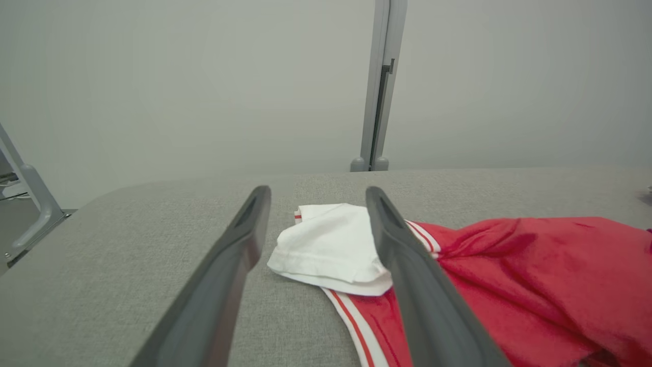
Could you work out the distance between pixel x=126, y=112 and pixel x=531, y=244? Answer in inches. Return JSON.
Answer:
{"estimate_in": 32.6}
Who's closer to the camera, pixel x=126, y=112 or pixel x=325, y=252? Return JSON.
Answer:
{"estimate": "pixel x=325, y=252"}
Is pixel x=531, y=244 nearer the camera than pixel x=232, y=116, or is it the reverse? Return JSON.
Answer:
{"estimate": "pixel x=531, y=244"}
For my depth test, please say which of pixel x=586, y=176 and pixel x=81, y=63 is the farther object. Return JSON.
Answer:
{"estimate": "pixel x=81, y=63"}
What's the camera's distance to pixel x=600, y=140? Answer in inches. Return JSON.
Answer:
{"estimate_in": 28.6}
Next, the distance between pixel x=81, y=63 and pixel x=586, y=176. Answer in inches. Return JSON.
Answer:
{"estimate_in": 42.0}
Q: distance between pixel x=600, y=140 and pixel x=325, y=252? Answer in inches. Return JSON.
Answer:
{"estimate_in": 38.9}
